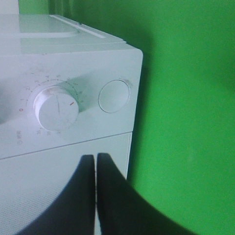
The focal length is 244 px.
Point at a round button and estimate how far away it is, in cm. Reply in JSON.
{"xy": [114, 95], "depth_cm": 24.2}
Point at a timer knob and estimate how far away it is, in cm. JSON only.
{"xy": [56, 107], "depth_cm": 20.5}
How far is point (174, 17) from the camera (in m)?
0.214
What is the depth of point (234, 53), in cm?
16.6
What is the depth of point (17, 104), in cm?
20.8
